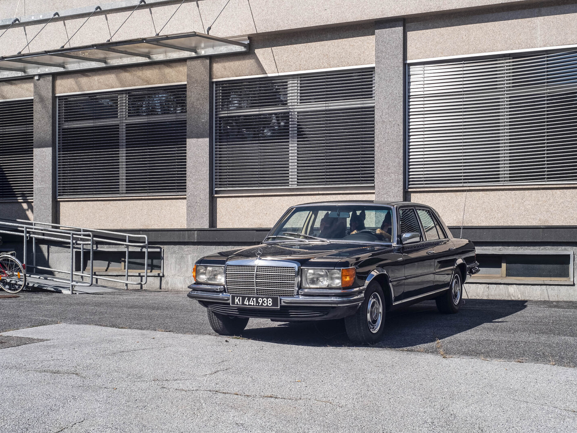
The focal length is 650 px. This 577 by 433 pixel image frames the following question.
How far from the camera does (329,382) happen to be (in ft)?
17.3

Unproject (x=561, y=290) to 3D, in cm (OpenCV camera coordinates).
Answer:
(500, 136, 1178)

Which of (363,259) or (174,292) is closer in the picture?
(363,259)

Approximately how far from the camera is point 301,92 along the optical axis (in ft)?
45.5

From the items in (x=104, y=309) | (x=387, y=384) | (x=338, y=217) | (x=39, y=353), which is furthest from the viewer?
(x=104, y=309)

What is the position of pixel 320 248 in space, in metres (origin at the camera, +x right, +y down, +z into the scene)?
(0.37, 0.37, 7.35)

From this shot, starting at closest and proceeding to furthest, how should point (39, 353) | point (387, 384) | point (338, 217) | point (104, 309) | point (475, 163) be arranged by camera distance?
1. point (387, 384)
2. point (39, 353)
3. point (338, 217)
4. point (104, 309)
5. point (475, 163)

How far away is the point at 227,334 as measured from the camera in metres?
7.64

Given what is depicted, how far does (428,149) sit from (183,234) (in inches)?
219

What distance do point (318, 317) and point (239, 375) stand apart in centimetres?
138

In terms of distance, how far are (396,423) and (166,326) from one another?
15.7 feet

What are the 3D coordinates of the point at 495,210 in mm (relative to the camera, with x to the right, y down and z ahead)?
(3997, -117, 12423)

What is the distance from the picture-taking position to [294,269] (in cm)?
677

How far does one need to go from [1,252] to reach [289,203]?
6182mm

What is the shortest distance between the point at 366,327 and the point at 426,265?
75.7 inches

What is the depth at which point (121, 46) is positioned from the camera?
1372 cm

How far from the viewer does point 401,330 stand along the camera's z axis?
7953mm

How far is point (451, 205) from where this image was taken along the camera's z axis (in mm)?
12749

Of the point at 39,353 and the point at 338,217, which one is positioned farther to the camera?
the point at 338,217

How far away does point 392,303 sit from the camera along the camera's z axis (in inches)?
292

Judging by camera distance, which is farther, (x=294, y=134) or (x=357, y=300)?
(x=294, y=134)

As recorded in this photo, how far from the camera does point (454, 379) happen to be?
536 cm

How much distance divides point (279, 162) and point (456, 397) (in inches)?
378
